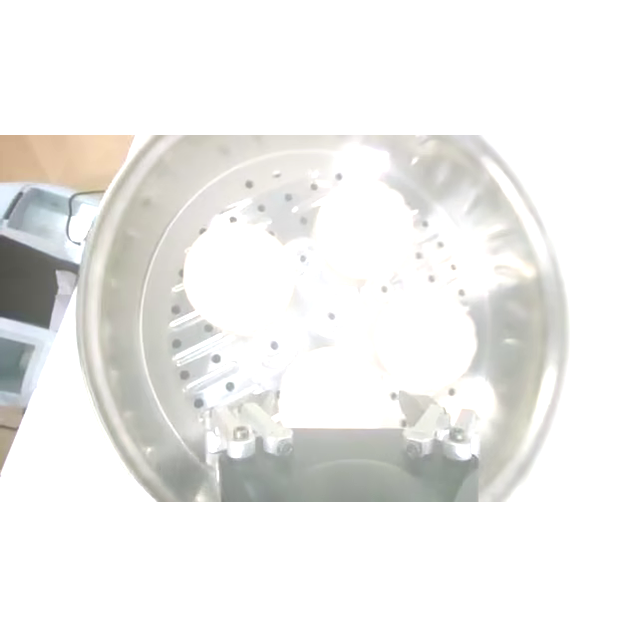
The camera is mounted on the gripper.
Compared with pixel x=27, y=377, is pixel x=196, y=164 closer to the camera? Yes.
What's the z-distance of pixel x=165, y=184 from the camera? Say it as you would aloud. Twenty-one centimetres.
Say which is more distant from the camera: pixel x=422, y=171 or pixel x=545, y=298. Pixel x=422, y=171.
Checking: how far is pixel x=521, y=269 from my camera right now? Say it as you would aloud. Twenty-three centimetres.
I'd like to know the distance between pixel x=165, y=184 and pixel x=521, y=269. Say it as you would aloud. Twenty-five centimetres.
